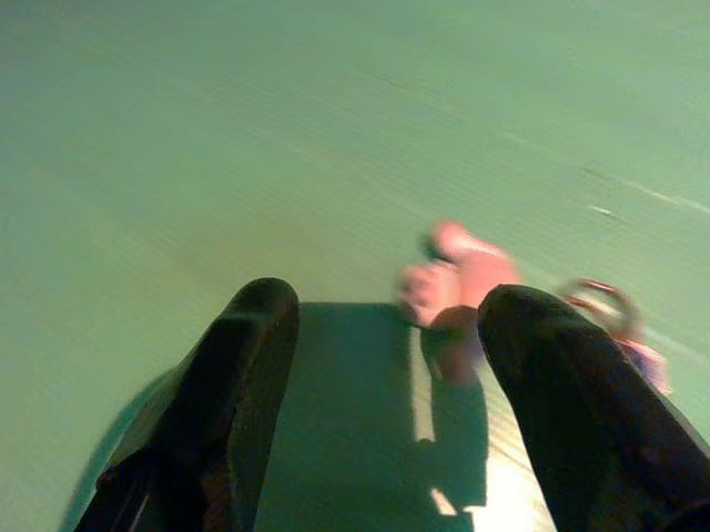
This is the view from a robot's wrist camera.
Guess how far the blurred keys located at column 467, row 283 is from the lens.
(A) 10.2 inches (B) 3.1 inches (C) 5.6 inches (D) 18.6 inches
C
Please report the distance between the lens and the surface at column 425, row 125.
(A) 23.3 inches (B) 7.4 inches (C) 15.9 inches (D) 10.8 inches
B
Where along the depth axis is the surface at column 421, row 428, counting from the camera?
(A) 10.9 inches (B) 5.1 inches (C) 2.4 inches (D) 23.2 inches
B
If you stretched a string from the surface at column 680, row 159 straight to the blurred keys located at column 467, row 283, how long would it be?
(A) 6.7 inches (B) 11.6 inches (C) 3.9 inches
C
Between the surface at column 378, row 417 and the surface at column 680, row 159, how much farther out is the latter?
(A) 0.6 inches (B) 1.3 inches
B
